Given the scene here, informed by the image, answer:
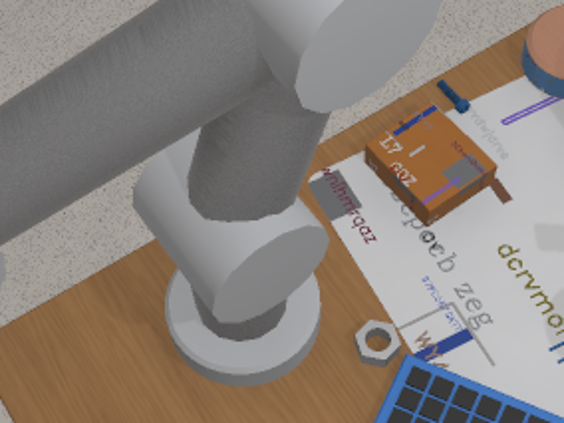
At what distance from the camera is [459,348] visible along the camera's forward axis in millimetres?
842

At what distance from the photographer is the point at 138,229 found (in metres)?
1.688

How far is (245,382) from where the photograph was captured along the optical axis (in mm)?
819

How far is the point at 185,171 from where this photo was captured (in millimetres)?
695

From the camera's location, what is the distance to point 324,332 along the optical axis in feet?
2.800

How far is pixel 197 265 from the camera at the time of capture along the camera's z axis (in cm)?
68.2

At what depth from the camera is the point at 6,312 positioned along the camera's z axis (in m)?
1.619
